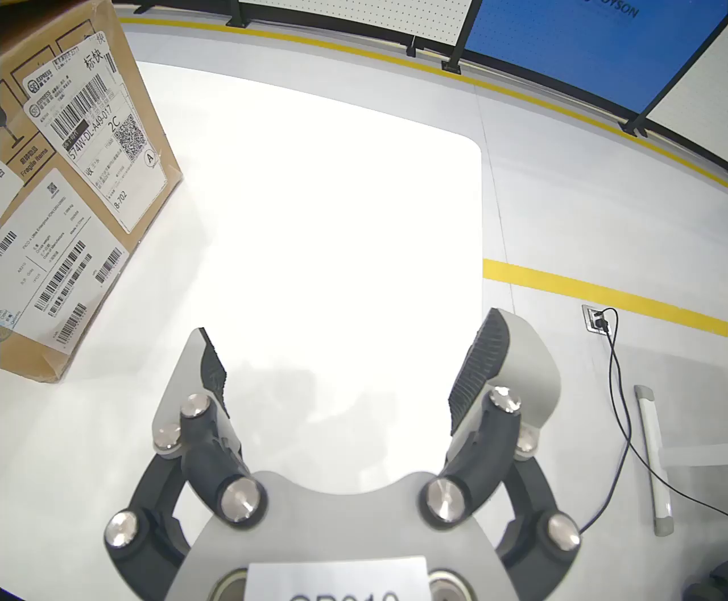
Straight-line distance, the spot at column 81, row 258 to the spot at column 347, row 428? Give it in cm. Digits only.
24.7
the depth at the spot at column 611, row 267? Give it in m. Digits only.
1.189
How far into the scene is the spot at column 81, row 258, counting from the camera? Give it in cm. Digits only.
20.2
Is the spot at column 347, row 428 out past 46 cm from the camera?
No
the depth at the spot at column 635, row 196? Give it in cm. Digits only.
149.8
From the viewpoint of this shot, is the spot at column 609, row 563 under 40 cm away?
No
